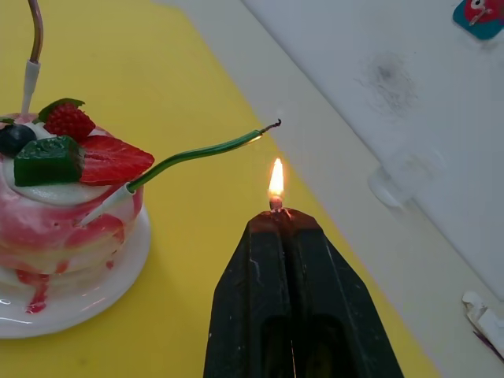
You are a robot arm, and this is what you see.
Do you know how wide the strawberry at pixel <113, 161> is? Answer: 3.0 cm
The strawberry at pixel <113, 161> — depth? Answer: 14.2 cm
